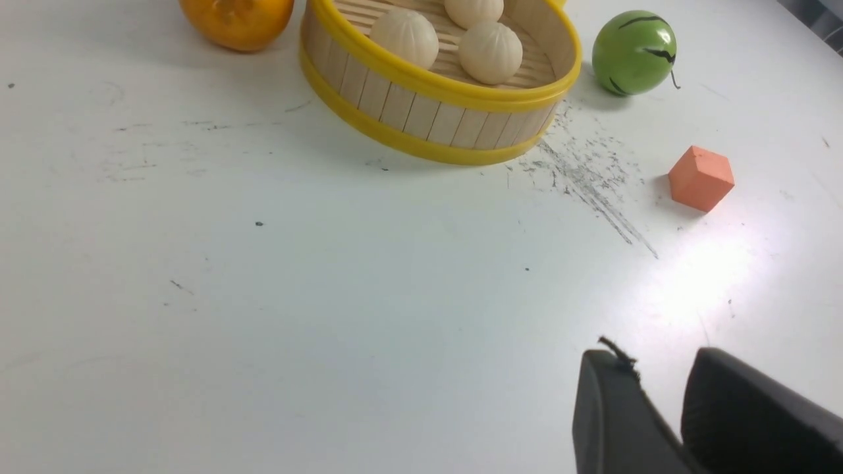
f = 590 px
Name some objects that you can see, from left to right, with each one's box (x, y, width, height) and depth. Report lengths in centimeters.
1. yellow wooden basket: [300, 0, 282, 165], 41.4 cm
2. white egg: [369, 9, 70, 61], 43.6 cm
3. white egg: [458, 22, 65, 63], 46.2 cm
4. orange cube: [668, 146, 66, 66], 48.7 cm

